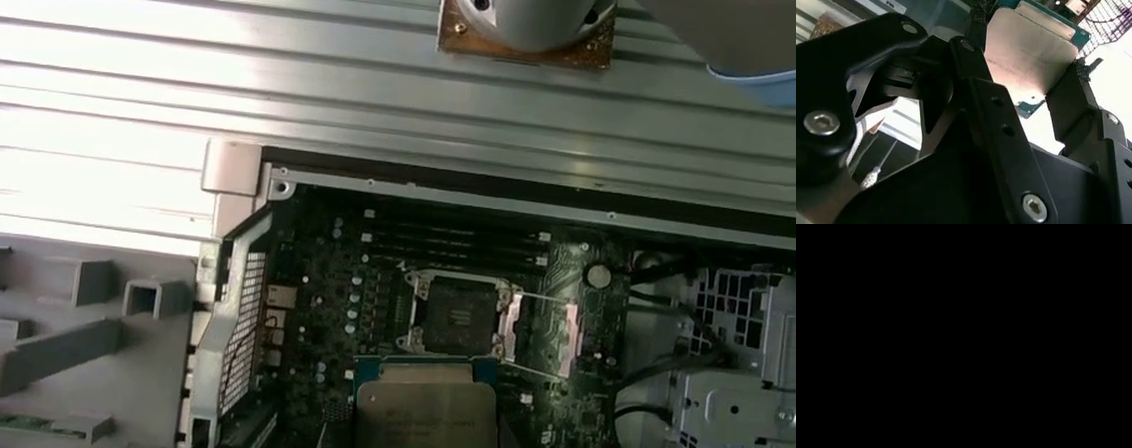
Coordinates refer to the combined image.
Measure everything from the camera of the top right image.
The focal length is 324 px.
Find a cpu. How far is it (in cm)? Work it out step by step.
Location: (1030, 45)
Edge pixels: (986, 29), (1063, 73)
Size in pixels = sqrt((1063 - 986)**2 + (73 - 29)**2) = 89 px
Physical size ~ 4.1 cm
Distance = focal length * physical size / size in pixels = 324 * 4.1 / 89 = 14.9 cm
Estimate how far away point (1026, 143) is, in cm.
7.8
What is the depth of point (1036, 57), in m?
0.147
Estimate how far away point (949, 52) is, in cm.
10.4
